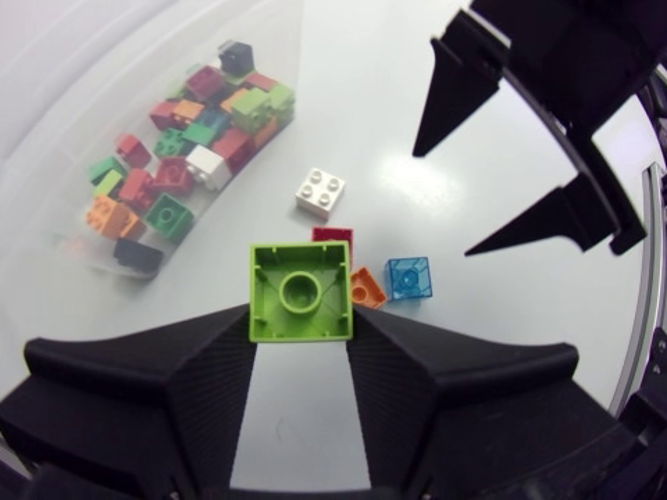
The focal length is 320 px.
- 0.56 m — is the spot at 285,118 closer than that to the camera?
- Yes
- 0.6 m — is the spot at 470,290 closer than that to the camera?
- Yes
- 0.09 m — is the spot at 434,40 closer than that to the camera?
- No
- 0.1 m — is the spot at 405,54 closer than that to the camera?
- No
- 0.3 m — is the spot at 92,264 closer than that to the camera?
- Yes
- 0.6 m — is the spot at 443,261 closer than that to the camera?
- Yes
